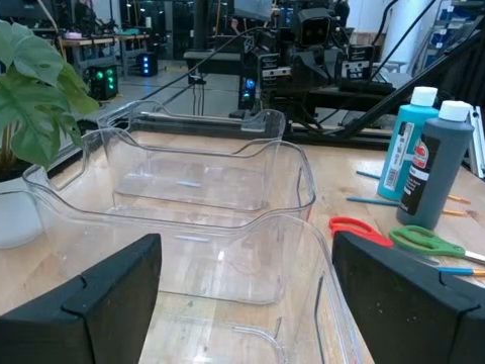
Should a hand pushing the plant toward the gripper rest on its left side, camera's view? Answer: yes
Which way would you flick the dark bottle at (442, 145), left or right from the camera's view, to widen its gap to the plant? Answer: right
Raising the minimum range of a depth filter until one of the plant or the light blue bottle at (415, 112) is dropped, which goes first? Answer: the plant
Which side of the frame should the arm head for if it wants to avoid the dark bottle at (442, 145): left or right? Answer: left
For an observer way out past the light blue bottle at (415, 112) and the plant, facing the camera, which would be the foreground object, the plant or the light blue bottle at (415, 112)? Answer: the light blue bottle
